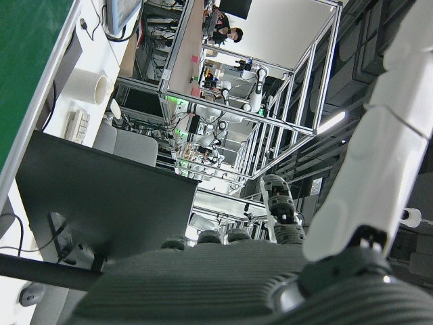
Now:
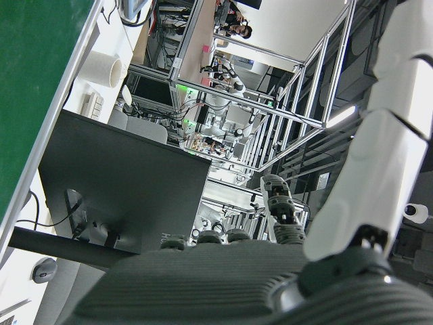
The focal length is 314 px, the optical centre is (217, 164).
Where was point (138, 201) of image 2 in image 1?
[124, 222]
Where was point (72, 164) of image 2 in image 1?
[54, 187]
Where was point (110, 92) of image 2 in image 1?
[96, 109]
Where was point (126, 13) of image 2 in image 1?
[110, 28]
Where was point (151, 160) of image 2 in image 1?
[136, 181]
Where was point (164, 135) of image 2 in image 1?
[154, 147]
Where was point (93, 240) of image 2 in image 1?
[80, 263]
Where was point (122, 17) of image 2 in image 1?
[107, 33]
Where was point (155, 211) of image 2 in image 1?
[142, 232]
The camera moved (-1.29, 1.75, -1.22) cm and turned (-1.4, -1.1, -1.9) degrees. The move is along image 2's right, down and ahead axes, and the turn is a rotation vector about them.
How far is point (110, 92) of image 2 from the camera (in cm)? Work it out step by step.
Match in image 1: (96, 109)
Lens distortion: small
Without the rotation = (96, 109) rotated by (1.4, 1.1, 1.9) degrees = (104, 98)
Parallax in x = 104 − 110 = -6 px, too small to triangulate
Estimated depth ≈ 108.4 cm
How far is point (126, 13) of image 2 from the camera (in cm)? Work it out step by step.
Match in image 1: (110, 28)
Lens distortion: small
Without the rotation = (110, 28) rotated by (1.4, 1.1, 1.9) degrees = (120, 16)
Parallax in x = 120 − 126 = -6 px, too small to triangulate
Estimated depth ≈ 100.6 cm
